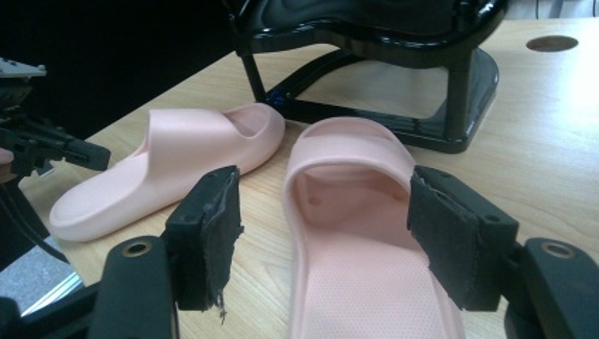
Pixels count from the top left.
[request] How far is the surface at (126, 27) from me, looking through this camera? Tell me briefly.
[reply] 110.3 centimeters.
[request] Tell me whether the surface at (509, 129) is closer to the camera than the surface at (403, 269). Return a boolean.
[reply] false
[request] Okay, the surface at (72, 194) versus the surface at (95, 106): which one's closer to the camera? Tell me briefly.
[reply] I'd say the surface at (72, 194).
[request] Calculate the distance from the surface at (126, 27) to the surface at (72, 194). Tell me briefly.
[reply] They're about 103.5 centimeters apart.
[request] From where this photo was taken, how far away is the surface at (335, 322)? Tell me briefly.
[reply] Roughly 19.2 centimeters.
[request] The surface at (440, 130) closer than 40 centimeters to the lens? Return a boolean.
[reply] true
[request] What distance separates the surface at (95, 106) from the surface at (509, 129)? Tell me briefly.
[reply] My estimate is 128.5 centimeters.
